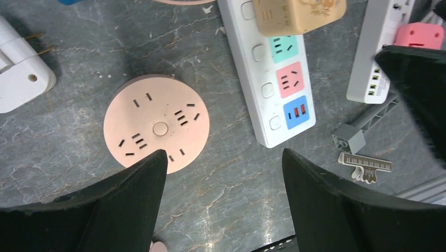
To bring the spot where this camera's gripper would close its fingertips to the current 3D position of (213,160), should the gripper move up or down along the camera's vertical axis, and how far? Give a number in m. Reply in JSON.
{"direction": "down", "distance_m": 0.025}

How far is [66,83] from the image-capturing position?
205 millimetres

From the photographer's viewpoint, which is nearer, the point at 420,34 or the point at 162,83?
the point at 162,83

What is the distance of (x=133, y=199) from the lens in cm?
9.5

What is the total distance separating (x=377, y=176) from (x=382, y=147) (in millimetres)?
64

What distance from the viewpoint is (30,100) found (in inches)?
7.17

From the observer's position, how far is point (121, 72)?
0.219 meters

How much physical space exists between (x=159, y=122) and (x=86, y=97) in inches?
2.87

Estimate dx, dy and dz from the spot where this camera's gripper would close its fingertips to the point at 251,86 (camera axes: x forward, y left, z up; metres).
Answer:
(0.095, -0.029, 0.063)

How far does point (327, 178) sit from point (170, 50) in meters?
0.195

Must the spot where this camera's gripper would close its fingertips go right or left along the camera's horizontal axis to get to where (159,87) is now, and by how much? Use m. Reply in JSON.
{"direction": "left", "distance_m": 0.060}

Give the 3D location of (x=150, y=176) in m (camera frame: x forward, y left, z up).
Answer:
(0.115, 0.039, -0.025)

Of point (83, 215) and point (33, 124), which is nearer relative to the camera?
point (83, 215)

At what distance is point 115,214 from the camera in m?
0.080

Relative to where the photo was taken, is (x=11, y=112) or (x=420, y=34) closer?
(x=11, y=112)

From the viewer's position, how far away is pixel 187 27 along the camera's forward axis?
0.754 ft

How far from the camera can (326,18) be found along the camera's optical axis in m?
0.185

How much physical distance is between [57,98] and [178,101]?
10.9 centimetres

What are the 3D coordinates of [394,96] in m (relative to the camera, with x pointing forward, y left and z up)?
(0.357, -0.267, 0.048)

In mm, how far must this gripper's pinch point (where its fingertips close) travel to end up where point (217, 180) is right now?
158

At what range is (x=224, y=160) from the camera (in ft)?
0.965

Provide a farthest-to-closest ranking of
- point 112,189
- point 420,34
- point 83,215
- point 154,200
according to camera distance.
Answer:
point 420,34, point 154,200, point 112,189, point 83,215

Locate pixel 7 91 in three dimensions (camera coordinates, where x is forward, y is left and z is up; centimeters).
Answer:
(17.5, 17.0, 2.7)

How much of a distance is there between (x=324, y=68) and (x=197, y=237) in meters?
0.293

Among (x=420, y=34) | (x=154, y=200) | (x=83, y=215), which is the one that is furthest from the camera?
(x=420, y=34)

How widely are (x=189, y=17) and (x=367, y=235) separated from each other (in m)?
0.230

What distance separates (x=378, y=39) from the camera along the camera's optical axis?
29.8 cm
